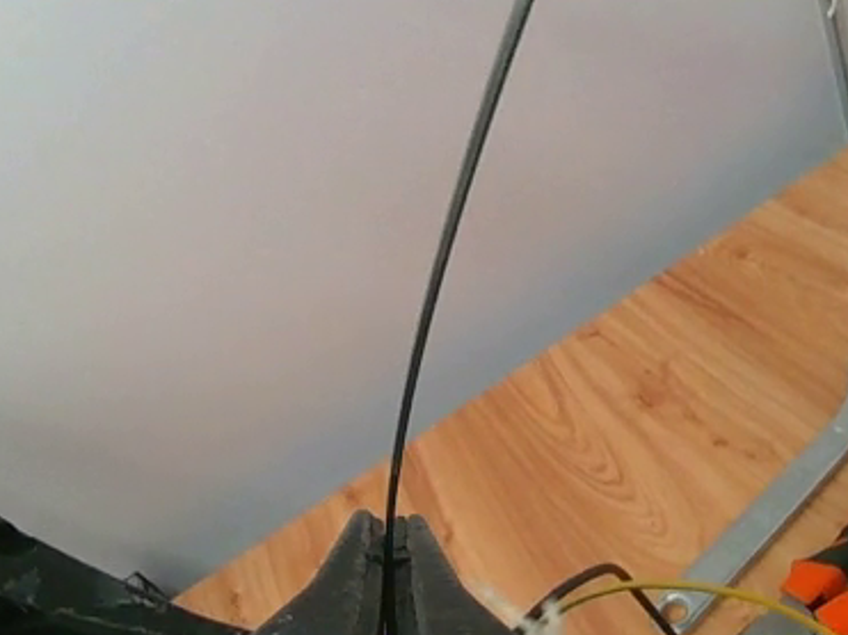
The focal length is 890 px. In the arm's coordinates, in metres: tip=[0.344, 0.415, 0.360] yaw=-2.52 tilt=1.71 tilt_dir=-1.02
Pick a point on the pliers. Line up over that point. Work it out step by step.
Pliers: pixel (817, 588)
Spot straight below the gripper: below the image
Error right in the image ≈ 0.080 m
Error up in the image ≈ 0.178 m
Image right, in the arm's axes = (cos(yaw), sin(yaw)) = (cos(-2.52), sin(-2.52)) = (-0.813, -0.582)
Image up, in the arm's axes = (-sin(yaw), cos(yaw)) = (0.582, -0.813)
Move = error right × image right + error up × image up = 0.080 × (-0.813, -0.582) + 0.178 × (0.582, -0.813) = (0.039, -0.191) m
Target = tip + move = (0.344, 0.415) + (0.039, -0.191) = (0.383, 0.224) m
Length of the move = √(0.039² + (-0.191)²) = 0.195 m
Lined up to begin with (within 0.02 m)? 0.195 ≥ 0.02, so no
